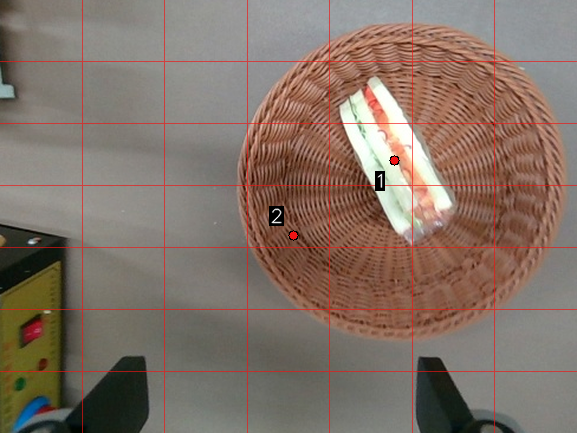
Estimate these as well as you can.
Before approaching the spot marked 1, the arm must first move 0.07m to the right and 0.06m up.
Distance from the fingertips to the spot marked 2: 0.32m.
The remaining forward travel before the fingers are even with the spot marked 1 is 0.21m.
